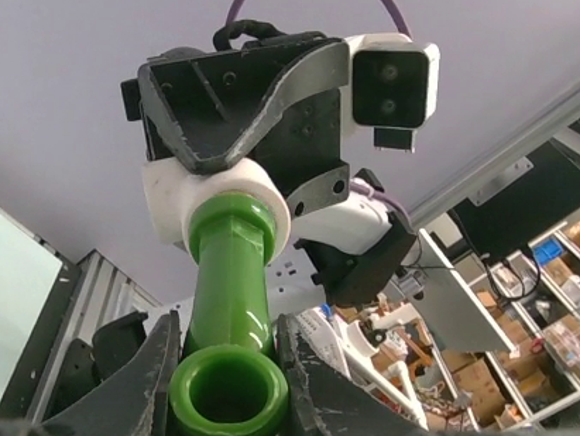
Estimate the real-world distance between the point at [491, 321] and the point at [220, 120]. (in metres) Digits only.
1.058
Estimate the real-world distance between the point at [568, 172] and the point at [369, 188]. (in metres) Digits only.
0.546
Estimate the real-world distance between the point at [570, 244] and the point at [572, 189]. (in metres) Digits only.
3.703
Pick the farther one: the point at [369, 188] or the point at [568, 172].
point at [568, 172]
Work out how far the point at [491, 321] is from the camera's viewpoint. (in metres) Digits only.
1.147
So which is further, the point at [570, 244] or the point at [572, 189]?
point at [570, 244]
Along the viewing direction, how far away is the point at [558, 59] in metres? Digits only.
0.840
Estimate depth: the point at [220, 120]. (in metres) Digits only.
0.216
